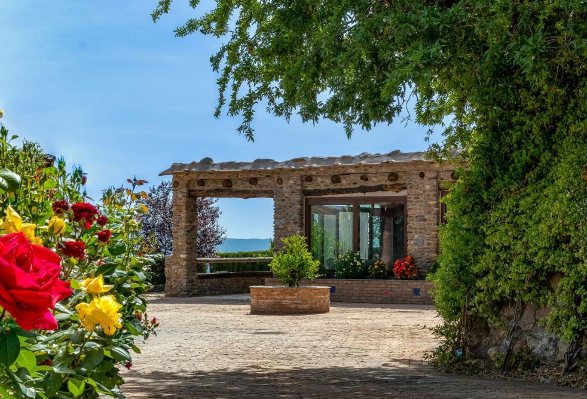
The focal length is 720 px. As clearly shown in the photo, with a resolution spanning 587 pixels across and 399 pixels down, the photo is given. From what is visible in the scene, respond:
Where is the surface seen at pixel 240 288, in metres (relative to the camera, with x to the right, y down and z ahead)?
(-1.73, 2.93, 23.93)

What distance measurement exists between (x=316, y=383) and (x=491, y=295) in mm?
2434

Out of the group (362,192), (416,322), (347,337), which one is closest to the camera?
(347,337)

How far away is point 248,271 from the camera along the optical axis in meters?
24.4

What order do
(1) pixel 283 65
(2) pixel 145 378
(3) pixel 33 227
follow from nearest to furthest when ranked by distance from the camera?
1. (3) pixel 33 227
2. (2) pixel 145 378
3. (1) pixel 283 65

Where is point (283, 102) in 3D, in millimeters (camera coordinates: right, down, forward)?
(-129, -1311, 9657)

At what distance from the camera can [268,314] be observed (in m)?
16.1

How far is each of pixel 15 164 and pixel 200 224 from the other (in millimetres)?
27859

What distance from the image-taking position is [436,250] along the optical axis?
1891 centimetres

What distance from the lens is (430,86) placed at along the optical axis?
350 inches

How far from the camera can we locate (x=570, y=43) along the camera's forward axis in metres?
6.84

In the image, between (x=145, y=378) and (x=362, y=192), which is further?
(x=362, y=192)

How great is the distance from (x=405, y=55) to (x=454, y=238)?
8.01 feet

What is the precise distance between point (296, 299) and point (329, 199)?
575 centimetres

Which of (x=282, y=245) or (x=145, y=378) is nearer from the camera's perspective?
(x=145, y=378)

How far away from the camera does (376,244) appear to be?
843 inches

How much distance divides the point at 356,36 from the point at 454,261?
9.96 feet

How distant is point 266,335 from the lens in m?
11.8

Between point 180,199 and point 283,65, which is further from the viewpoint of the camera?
point 180,199

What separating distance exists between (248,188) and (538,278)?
14287 mm

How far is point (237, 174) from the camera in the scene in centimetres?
2141

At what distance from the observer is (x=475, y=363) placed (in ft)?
27.7

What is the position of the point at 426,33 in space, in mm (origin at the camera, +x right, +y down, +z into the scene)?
(1361, -1694, 7205)
